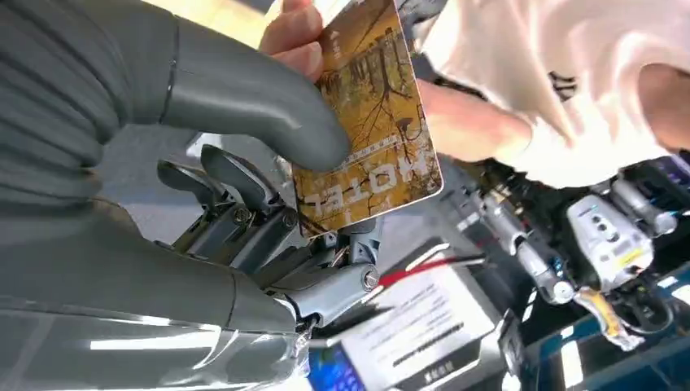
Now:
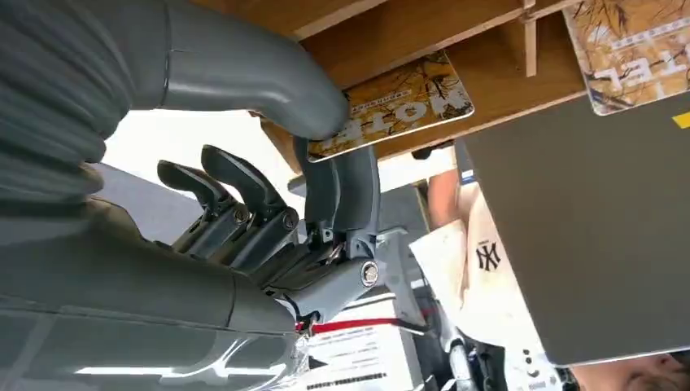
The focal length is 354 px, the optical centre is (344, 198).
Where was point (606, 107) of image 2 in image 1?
out of view
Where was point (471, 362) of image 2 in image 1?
[542, 254]
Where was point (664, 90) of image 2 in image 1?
out of view
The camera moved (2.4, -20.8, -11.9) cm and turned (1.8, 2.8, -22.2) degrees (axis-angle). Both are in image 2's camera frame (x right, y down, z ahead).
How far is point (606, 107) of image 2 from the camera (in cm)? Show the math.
In image 1: out of view, so can't triangulate
Estimated depth ≈ 12.8 cm
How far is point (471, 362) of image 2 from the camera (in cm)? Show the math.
In image 1: (542, 254)
Lens distortion: small
Corrected for the turn = (542, 254) rotated by (-1.8, -2.8, 22.2) degrees = (485, 330)
Shift in y = 330 − 362 = -32 px
Pixels from centre = 330 − 198 = 132 px
Depth = (focal length × move down − pixels from centre × move ahead) / shift = (354 × (-20.8) − 132 × (-11.9)) / (-32) = (-7363.2 − (-1570.8)) / (-32) = -5792.4 / (-32) = 181.0 cm
